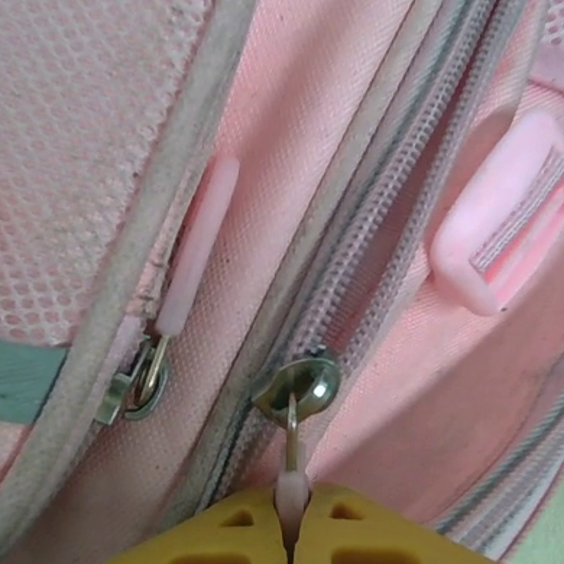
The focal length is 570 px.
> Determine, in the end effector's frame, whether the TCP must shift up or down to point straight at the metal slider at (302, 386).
Up.
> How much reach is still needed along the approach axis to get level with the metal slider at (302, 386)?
0.8 cm.
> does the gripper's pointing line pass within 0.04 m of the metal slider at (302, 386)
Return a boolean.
True
